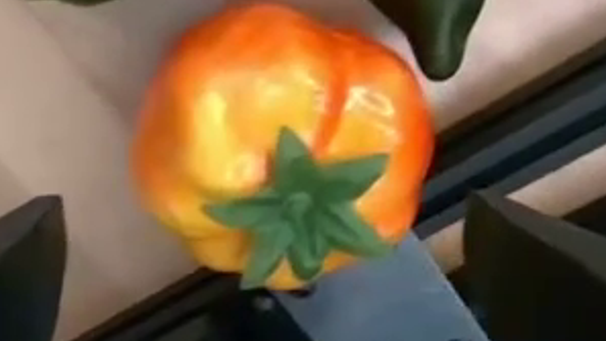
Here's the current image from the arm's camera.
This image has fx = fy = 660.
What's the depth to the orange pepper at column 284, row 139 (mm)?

159 millimetres

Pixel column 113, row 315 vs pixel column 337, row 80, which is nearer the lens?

Pixel column 337, row 80

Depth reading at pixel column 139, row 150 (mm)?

176 millimetres

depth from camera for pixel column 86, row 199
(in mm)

232 millimetres

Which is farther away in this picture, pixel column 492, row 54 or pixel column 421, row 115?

Pixel column 492, row 54

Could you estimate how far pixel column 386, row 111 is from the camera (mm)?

170 millimetres

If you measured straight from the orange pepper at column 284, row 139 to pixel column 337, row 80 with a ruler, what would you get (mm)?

20 millimetres

